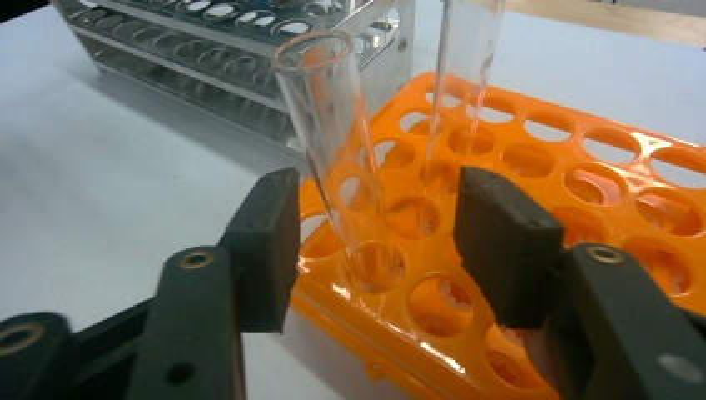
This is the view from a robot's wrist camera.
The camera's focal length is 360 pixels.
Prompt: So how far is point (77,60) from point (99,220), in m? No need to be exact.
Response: 0.21 metres.

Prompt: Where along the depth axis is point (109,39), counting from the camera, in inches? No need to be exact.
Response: 10 inches.

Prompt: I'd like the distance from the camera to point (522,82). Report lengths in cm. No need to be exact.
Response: 25 centimetres.

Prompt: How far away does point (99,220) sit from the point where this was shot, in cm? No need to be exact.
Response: 20 centimetres.

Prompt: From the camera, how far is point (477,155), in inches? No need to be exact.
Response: 5 inches.

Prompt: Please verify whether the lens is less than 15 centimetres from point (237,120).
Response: No.

